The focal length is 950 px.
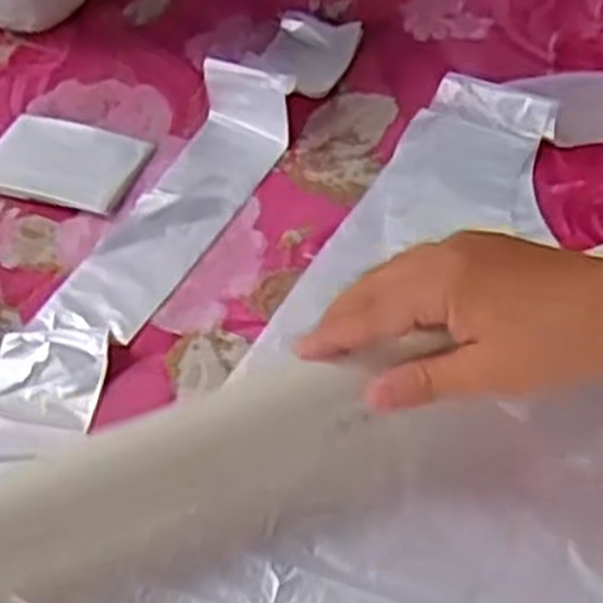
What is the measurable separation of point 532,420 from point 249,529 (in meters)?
0.138

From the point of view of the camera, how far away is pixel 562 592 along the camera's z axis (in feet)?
1.206

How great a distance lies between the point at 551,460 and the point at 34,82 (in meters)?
0.377

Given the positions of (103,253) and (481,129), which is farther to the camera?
(481,129)

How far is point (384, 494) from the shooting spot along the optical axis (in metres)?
0.401

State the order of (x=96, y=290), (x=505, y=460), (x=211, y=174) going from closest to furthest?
1. (x=505, y=460)
2. (x=96, y=290)
3. (x=211, y=174)

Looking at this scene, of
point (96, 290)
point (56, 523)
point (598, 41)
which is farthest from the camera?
point (598, 41)

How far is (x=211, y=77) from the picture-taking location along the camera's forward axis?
54.6cm

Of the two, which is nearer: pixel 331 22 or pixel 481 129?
pixel 481 129

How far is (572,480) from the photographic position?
0.403 meters

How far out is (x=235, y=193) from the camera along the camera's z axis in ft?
1.708

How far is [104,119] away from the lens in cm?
56.8

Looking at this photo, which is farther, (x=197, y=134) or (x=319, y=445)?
(x=197, y=134)

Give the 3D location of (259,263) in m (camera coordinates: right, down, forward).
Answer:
(-0.021, -0.019, 0.490)

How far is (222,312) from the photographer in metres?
0.470

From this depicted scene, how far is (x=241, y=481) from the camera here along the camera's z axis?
38.2 cm

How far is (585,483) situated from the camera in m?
0.402

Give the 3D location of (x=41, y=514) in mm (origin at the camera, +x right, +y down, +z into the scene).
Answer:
(-99, 82, 364)

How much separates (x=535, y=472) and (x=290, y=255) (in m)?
0.170

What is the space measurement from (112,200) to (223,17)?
17.8 cm

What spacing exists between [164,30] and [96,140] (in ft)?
0.379

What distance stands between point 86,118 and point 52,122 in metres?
0.020

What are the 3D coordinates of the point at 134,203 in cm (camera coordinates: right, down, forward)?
(-8.9, -5.2, 51.9)
